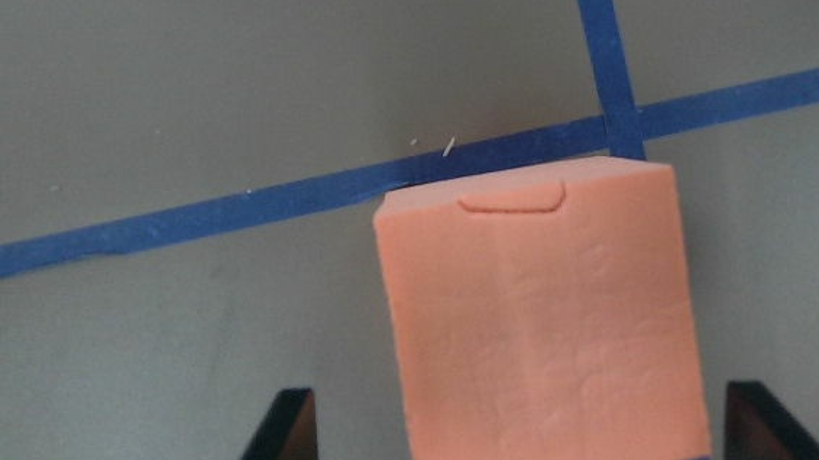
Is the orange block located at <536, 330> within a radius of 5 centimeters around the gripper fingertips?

yep

